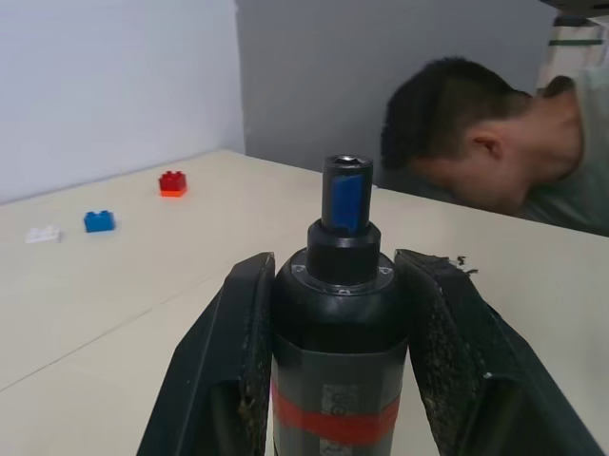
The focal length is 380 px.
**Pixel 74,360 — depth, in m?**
about 0.252 metres

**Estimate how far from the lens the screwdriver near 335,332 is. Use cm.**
about 7.7 centimetres

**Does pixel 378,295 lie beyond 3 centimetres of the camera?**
yes

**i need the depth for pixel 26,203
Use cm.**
about 51.3 centimetres

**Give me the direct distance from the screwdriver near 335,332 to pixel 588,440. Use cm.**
about 4.3 centimetres

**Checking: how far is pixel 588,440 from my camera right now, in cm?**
about 5.3 centimetres

